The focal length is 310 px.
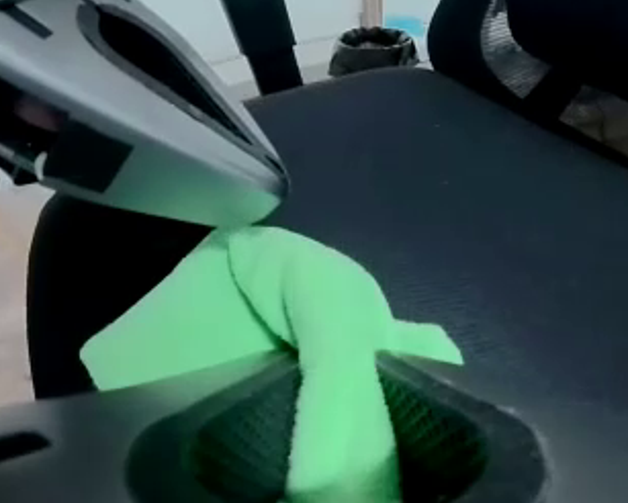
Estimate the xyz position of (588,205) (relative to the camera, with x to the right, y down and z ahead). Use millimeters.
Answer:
(182, -24, 160)

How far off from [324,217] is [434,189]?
0.070m

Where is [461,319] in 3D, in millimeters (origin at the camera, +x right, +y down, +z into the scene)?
(61, 30, 121)

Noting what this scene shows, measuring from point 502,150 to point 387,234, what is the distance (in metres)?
0.131

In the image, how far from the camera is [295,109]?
8.74 inches

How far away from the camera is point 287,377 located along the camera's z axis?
98 mm

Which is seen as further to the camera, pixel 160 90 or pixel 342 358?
pixel 342 358

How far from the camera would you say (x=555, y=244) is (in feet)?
0.461

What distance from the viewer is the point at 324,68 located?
1.301 meters

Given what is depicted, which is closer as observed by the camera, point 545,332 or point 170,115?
point 170,115

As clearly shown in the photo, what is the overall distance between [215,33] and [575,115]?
1440 mm

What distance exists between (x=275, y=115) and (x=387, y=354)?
0.187 m

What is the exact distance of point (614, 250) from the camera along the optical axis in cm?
13.3

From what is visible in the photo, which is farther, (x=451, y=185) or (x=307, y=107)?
(x=307, y=107)

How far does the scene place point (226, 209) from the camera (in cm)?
9.8

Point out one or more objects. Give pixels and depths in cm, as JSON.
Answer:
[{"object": "bright green cloth", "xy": [303, 360], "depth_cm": 10.6}, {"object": "black chair seat", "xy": [588, 279], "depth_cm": 12.4}]

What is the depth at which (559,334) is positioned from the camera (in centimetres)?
11.1

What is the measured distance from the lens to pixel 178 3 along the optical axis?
3.302 feet
